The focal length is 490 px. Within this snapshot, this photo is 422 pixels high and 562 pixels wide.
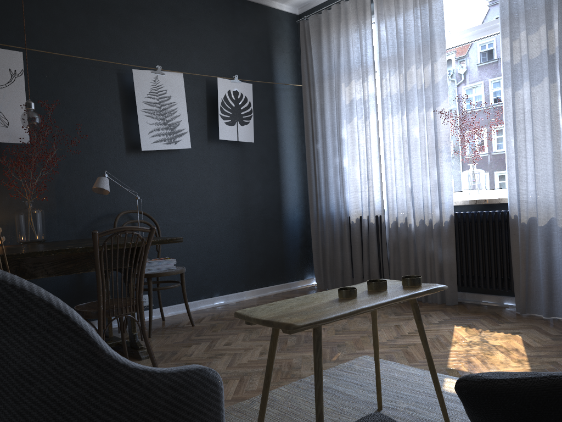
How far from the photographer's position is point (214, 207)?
454 centimetres

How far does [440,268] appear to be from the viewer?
3.97 metres

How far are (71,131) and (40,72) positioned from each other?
46 centimetres

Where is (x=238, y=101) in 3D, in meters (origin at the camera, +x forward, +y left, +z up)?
(4.61, 0.40, 1.11)

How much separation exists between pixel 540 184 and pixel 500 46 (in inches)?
50.3

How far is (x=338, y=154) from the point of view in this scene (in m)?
4.72

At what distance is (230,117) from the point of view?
4539mm

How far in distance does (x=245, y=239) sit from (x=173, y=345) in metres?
1.70

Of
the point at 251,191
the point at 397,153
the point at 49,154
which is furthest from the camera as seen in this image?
the point at 251,191

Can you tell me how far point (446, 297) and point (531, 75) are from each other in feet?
5.75

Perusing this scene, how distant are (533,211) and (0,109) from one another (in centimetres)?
374

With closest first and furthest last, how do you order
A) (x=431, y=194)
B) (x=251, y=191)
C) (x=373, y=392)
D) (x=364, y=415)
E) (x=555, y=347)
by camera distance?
(x=364, y=415) < (x=373, y=392) < (x=555, y=347) < (x=431, y=194) < (x=251, y=191)

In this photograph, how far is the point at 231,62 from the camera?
15.4ft

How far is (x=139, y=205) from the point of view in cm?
405

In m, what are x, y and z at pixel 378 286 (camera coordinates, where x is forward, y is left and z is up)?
(1.72, -0.35, -0.24)

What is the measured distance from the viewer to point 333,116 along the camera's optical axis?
4.78 metres

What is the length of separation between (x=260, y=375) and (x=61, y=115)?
8.15 feet

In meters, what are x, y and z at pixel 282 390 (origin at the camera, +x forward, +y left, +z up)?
(2.30, -0.01, -0.81)

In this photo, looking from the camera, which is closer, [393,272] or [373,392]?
[373,392]

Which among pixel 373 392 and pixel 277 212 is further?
pixel 277 212

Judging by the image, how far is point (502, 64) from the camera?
3502mm

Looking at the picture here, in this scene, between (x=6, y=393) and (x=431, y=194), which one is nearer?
(x=6, y=393)

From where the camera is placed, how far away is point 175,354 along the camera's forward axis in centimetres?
301
